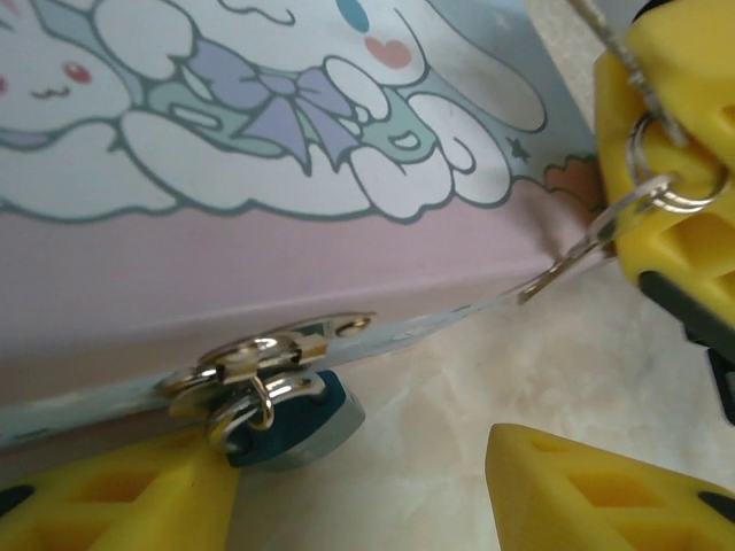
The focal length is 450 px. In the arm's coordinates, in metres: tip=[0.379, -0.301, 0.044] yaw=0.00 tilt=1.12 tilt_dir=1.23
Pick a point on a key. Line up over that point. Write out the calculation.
Key: pixel (569, 262)
Where the gripper would land: (301, 463)
Gap right in the picture ≈ 0.009 m
Gap up in the picture ≈ 0.023 m
Picture right, in the arm's axes = (cos(yaw), sin(yaw)) = (cos(0.00), sin(0.00)) = (1.000, 0.000)
Picture up, in the arm's axes = (-sin(yaw), cos(yaw)) = (0.000, 1.000)
Move = gap right · picture right + gap up · picture up = 0.009 · (1.000, 0.000) + 0.023 · (0.000, 1.000) = (0.009, 0.023) m
Goal = tip + move = (0.379, -0.301) + (0.009, 0.023) = (0.388, -0.278) m
Length of the move = √(0.009² + 0.023²) = 0.025 m
Lined up before the move (within 0.02 m)? 0.025 ≥ 0.02, so no
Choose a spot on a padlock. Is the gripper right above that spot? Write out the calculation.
Padlock: pixel (306, 419)
Where the gripper would land: (301, 463)
Gap right in the picture ≈ -0.016 m
Gap up in the picture ≈ 0.002 m
Picture right, in the arm's axes = (cos(yaw), sin(yaw)) = (cos(0.00), sin(0.00)) = (1.000, 0.000)
Picture up, in the arm's axes = (-sin(yaw), cos(yaw)) = (0.000, 1.000)
Move = gap right · picture right + gap up · picture up = -0.016 · (1.000, 0.000) + 0.002 · (0.000, 1.000) = (-0.016, 0.002) m
Goal = tip + move = (0.379, -0.301) + (-0.016, 0.002) = (0.363, -0.299) m
Length of the move = √((-0.016)² + 0.002²) = 0.016 m
Lined up (within 0.02 m)? 0.016 < 0.02, so yes
